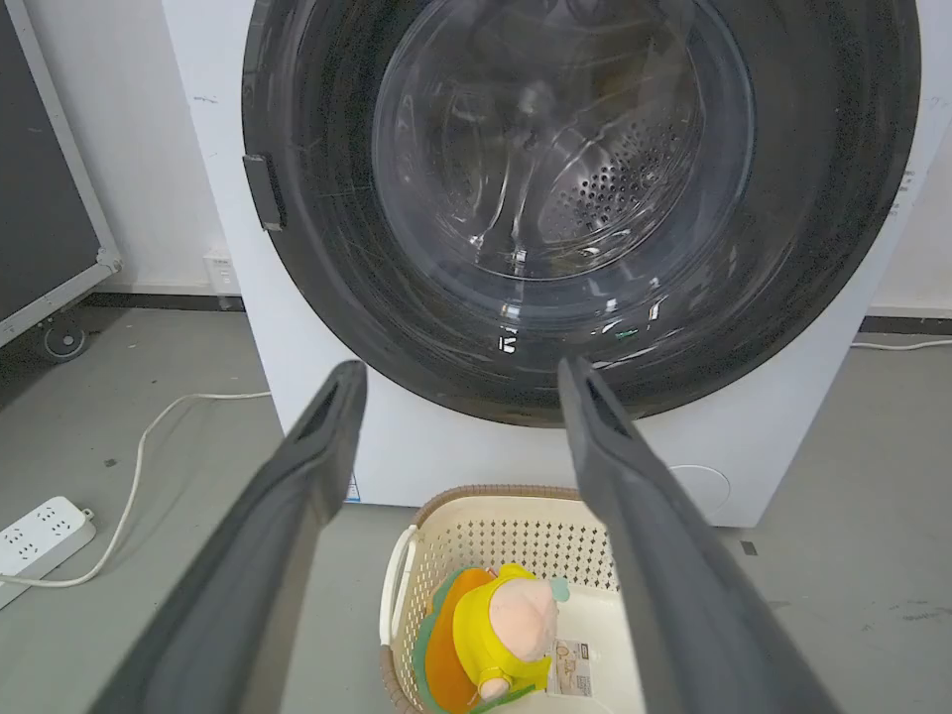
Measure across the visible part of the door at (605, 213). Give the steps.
Actual size ≈ 46.9 cm
Endpoints: (279, 213), (886, 213)
Size in the image = 886 − 279 = 607 px
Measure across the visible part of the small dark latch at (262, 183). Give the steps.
Actual size ≈ 6.1 cm
Endpoints: (255, 154), (275, 231)
Size in the image = √((275 − 255)² + (231 − 154)²) = 80 px
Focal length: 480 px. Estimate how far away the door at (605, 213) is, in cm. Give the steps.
Depth = focal length × actual size / size in the image = 480 × 46.9 / 607 = 37.1 cm
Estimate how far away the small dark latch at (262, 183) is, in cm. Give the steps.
Depth = focal length × actual size / size in the image = 480 × 6.1 / 80 = 36.6 cm
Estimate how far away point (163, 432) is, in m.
0.841
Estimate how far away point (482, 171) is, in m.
0.435
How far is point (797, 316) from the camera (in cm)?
39.1
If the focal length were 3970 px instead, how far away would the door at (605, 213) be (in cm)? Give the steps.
Depth = focal length × actual size / size in the image = 3970 × 46.9 / 607 = 306.7 cm
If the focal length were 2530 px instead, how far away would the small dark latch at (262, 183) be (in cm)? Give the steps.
Depth = focal length × actual size / size in the image = 2530 × 6.1 / 80 = 192.9 cm
